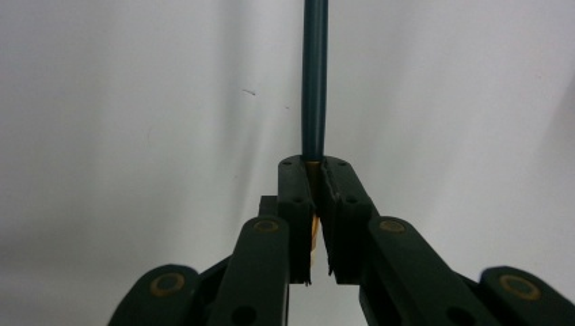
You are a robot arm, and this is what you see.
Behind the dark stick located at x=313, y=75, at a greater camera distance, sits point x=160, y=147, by 2 inches.
